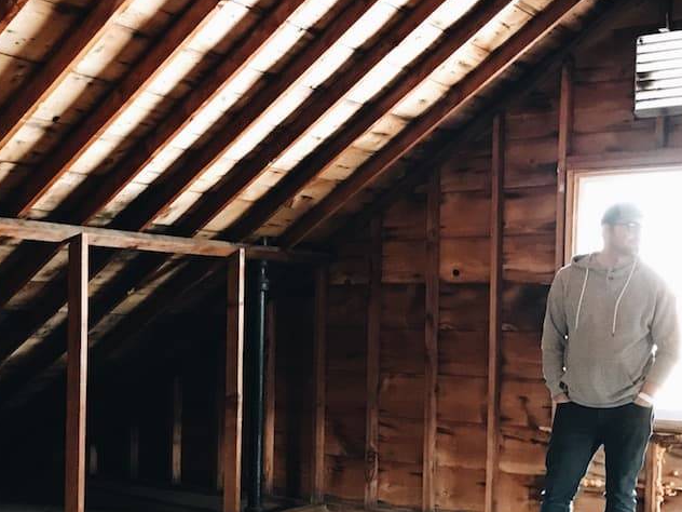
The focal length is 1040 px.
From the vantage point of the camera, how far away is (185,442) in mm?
6581

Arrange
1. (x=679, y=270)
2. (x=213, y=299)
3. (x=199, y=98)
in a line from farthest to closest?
(x=213, y=299) → (x=679, y=270) → (x=199, y=98)

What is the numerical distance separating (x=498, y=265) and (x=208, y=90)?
215cm

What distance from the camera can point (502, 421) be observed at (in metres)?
5.58

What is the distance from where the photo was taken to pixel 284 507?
5.98m

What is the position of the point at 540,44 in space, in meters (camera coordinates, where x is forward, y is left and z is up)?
(5.32, -1.01, 1.07)

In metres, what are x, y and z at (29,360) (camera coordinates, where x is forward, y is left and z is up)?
(5.81, 1.75, -0.59)

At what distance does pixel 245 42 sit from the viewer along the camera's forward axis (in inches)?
156

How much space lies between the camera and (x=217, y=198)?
4.99 m

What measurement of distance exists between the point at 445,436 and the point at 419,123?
5.65 feet

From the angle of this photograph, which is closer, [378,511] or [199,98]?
[199,98]

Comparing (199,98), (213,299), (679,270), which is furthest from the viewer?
(213,299)

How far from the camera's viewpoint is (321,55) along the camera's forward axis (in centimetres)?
414

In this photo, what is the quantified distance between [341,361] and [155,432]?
143cm

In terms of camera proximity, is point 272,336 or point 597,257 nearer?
point 597,257

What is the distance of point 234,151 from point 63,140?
32.8 inches

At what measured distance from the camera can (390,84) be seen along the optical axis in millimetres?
4833

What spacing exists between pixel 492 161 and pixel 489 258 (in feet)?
1.70

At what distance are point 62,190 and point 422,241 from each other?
7.16ft

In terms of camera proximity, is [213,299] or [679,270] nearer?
[679,270]

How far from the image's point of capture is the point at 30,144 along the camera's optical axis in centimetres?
402

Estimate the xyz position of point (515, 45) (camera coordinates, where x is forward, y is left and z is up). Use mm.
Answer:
(4961, -825, 998)

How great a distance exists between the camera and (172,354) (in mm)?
6501
